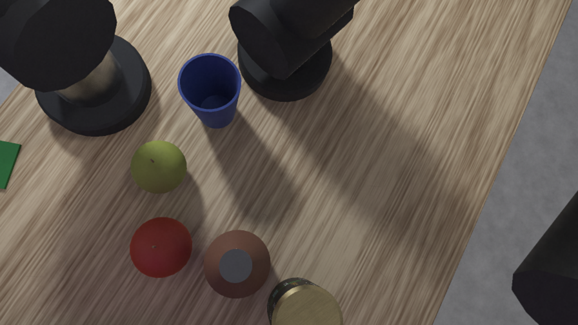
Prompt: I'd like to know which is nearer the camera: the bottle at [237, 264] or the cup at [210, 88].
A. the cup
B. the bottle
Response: B. the bottle

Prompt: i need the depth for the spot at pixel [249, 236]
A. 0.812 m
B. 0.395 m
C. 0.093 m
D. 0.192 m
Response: B. 0.395 m

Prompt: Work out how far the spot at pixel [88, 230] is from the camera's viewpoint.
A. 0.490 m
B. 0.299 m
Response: A. 0.490 m

